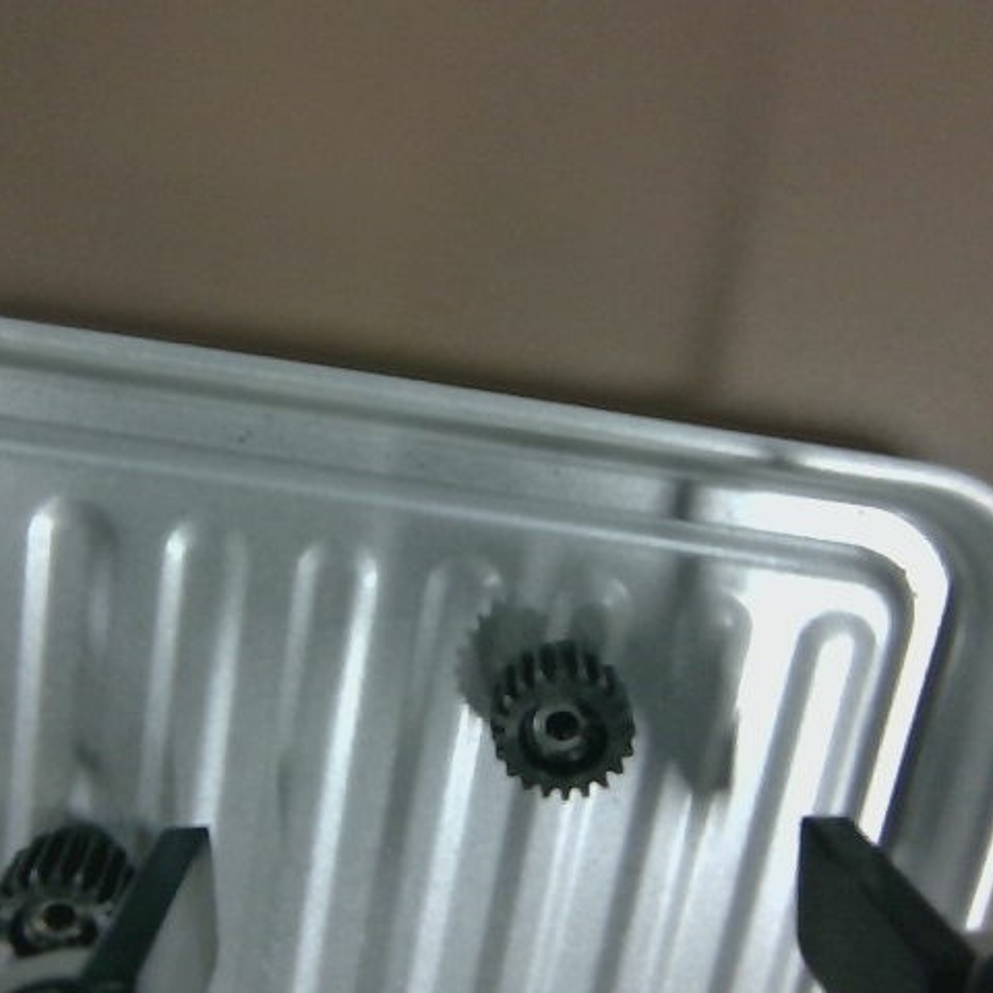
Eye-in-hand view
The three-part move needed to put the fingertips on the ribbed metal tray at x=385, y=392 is 0.7 in left, 2.9 in up and 0.6 in back.
